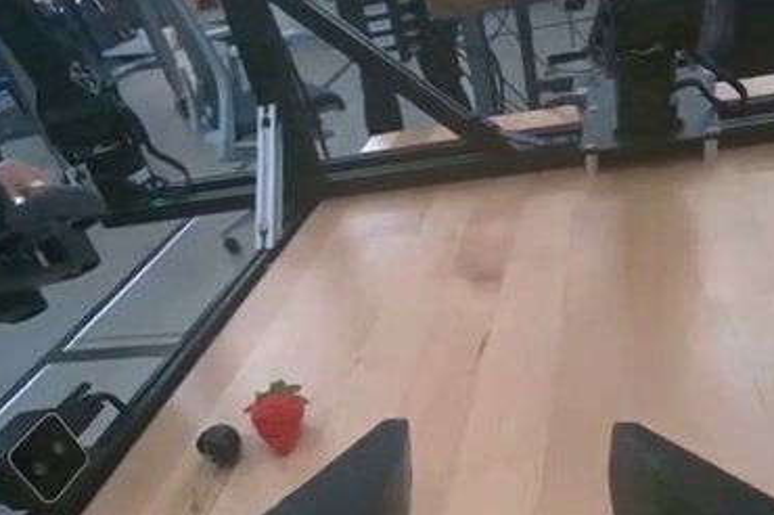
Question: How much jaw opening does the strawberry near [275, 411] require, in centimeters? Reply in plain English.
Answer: The strawberry near [275, 411] is approximately 3.4 cm in width.

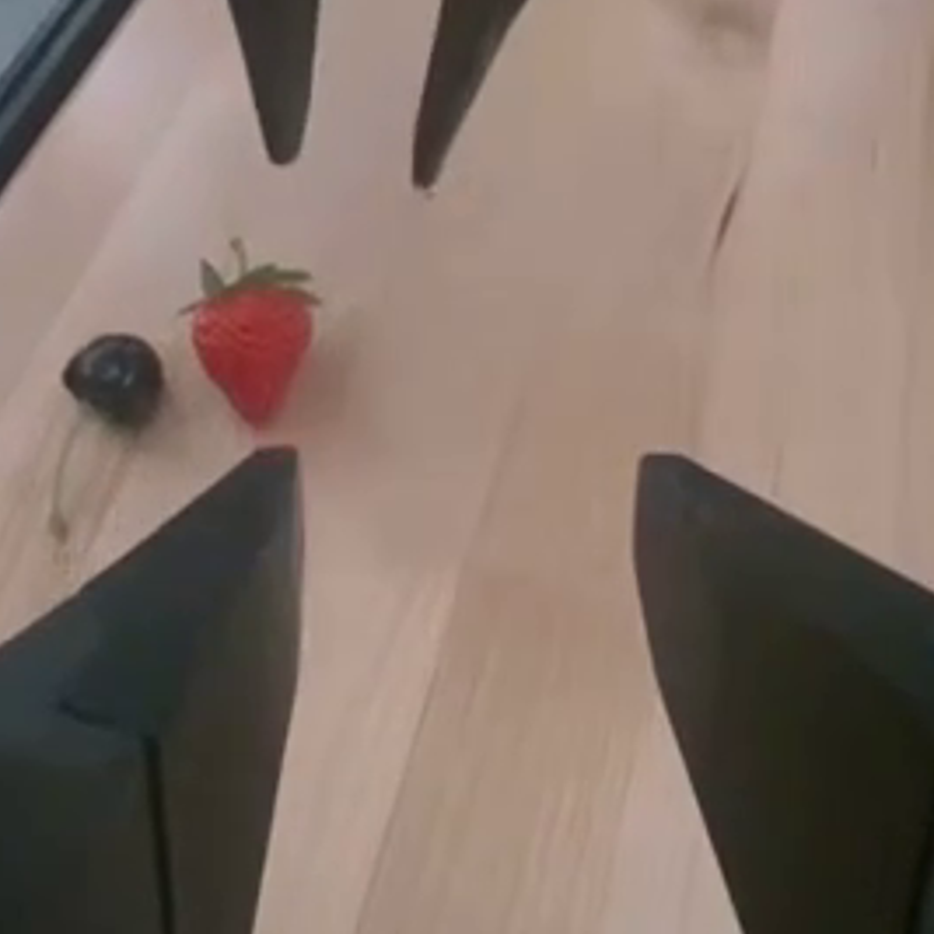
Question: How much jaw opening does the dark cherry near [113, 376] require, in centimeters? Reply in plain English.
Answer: The dark cherry near [113, 376] is approximately 2.5 cm in width.

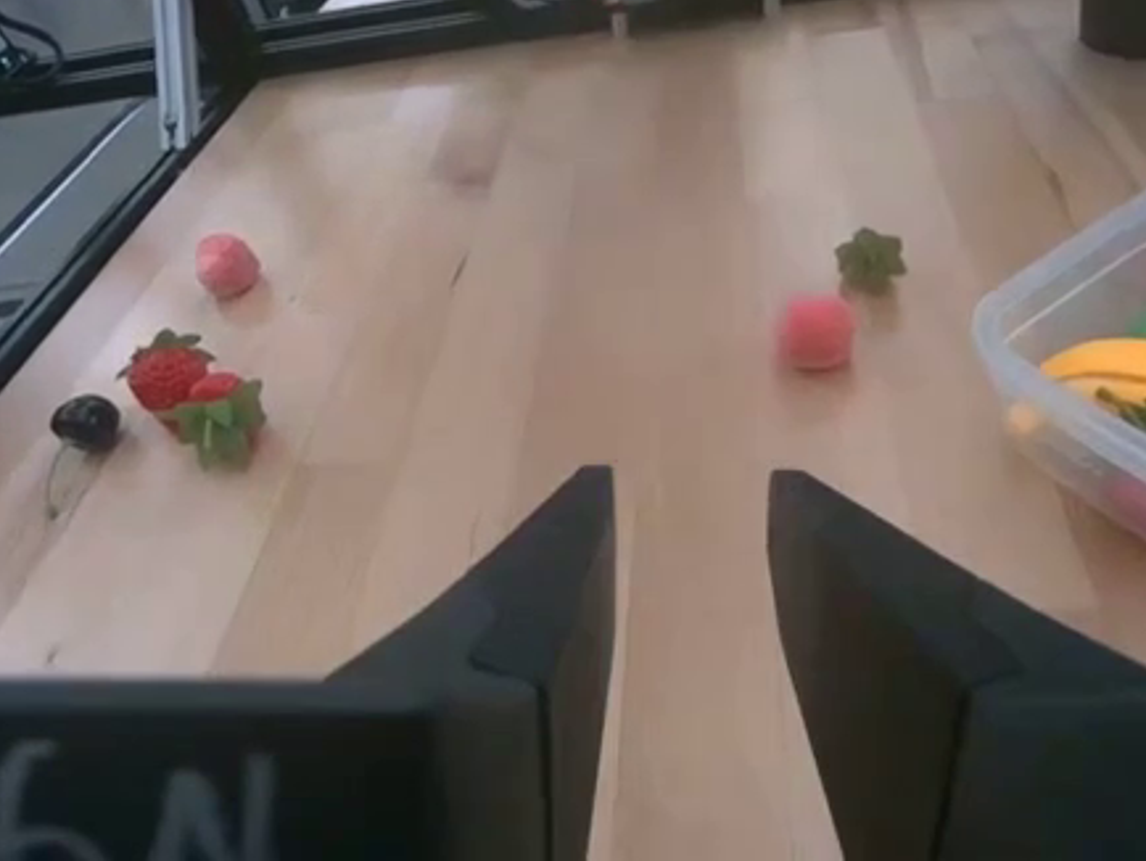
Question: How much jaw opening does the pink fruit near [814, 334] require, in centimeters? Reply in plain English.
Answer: The pink fruit near [814, 334] is approximately 2.7 cm in width.

